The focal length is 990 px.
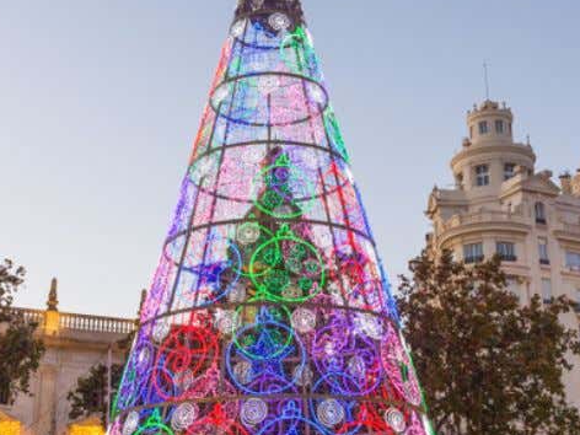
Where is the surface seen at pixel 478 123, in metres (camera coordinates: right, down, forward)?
(12.22, -6.11, 64.38)

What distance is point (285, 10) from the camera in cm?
1791

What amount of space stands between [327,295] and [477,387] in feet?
35.8

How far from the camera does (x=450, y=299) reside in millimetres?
26080

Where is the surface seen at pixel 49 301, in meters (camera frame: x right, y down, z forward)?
(-9.90, 3.46, 40.50)

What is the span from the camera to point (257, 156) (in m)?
16.8

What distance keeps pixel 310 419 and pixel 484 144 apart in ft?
163

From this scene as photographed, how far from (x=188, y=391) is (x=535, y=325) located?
13.8 metres

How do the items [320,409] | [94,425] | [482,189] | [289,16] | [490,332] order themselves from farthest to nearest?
[482,189], [94,425], [490,332], [289,16], [320,409]

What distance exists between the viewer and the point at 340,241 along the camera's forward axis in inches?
655

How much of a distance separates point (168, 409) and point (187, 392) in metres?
0.38

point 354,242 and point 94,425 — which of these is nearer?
point 354,242

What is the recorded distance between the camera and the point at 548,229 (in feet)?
184

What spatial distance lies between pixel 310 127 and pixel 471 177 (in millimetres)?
47303

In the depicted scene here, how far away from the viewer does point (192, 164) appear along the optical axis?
17.2 meters

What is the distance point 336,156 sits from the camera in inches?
676

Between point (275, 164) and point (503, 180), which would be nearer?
point (275, 164)

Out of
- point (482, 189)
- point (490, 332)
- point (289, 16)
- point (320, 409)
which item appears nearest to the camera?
point (320, 409)

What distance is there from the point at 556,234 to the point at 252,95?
4224 cm

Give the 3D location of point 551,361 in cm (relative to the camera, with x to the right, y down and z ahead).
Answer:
(671, 371, 2566)

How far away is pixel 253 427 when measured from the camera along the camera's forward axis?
14484mm

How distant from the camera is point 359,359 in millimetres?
15404
